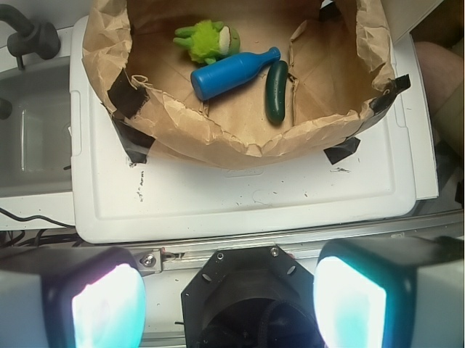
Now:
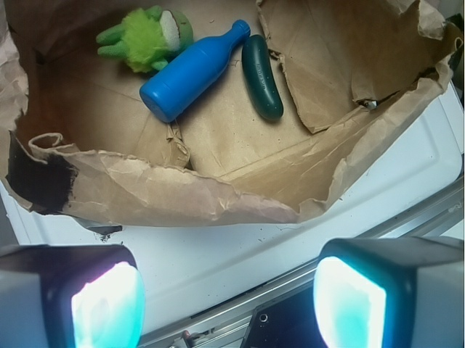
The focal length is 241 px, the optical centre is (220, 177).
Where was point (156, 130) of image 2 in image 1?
[192, 104]
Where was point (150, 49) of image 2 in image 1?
[207, 49]
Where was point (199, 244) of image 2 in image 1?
[194, 191]
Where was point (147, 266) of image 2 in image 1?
[153, 193]
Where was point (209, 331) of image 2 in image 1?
[179, 255]
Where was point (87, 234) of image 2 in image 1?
[122, 157]
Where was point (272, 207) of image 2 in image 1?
[235, 141]
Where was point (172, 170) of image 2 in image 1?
[195, 112]
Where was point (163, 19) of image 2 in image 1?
[222, 32]
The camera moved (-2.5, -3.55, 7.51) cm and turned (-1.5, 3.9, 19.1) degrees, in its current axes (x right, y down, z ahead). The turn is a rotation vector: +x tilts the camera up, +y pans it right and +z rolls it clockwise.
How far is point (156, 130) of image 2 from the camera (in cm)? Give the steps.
Same point in image 1: (192, 104)
Lens distortion: small
With the camera's turn undone = (192, 104) rotated by (1.5, -3.9, -19.1) degrees = (151, 112)
Disparity in y = 112 - 130 = -18 px
Pixels from centre = 112 - 177 = -65 px
Depth = (focal length * move down - pixels from centre * move ahead) / disparity = (241 * (-3.55) - (-65) * 7.51) / (-18) = (-855.55 - (-488.15)) / (-18) = -367.4 / (-18) = 20.4 cm
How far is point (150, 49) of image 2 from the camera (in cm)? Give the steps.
Same point in image 1: (207, 49)
Lens distortion: small
With the camera's turn undone = (207, 49) rotated by (1.5, -3.9, -19.1) degrees = (147, 54)
Disparity in y = 54 - 49 = 5 px, too small to triangulate
Estimated depth ≈ 17.6 cm
